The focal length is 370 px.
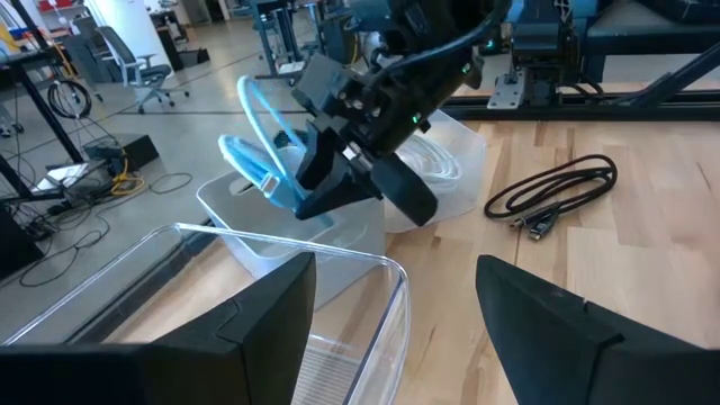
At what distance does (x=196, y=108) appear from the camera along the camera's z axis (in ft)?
14.807

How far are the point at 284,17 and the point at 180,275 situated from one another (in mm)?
4816

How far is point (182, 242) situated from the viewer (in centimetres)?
43.9

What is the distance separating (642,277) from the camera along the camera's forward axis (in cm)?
31.0

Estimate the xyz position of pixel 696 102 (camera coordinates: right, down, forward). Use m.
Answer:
(0.473, -0.147, 0.511)

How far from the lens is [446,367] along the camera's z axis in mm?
274

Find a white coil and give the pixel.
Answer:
[437, 163]

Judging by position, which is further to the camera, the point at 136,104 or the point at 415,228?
the point at 136,104

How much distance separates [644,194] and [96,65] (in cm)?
628.3

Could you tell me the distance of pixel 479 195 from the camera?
1.475ft

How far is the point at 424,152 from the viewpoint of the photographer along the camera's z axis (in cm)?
48.2

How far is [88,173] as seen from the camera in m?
3.000

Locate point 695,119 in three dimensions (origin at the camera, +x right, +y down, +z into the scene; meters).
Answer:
(0.467, -0.122, 0.507)

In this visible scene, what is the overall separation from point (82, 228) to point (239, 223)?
274.7 cm

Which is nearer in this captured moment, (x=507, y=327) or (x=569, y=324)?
(x=569, y=324)

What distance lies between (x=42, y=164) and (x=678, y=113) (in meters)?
4.251

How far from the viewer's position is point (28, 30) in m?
2.459
